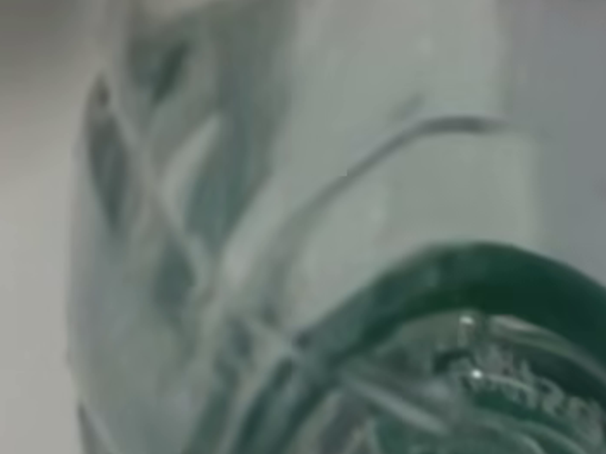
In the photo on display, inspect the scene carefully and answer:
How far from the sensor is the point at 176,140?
10.30 inches

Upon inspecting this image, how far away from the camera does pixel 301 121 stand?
0.269 meters

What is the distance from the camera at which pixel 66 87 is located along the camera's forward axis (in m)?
0.242

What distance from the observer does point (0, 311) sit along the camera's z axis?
0.245 meters

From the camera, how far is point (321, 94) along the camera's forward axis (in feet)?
0.886

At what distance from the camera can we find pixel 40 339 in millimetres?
254

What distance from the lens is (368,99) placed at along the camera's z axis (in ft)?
0.891

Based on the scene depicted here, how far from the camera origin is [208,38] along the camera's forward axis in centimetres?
26.3

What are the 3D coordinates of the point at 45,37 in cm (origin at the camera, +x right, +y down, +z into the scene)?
(-5.4, -4.0, 23.3)

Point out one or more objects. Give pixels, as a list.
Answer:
- bottle (437, 278)
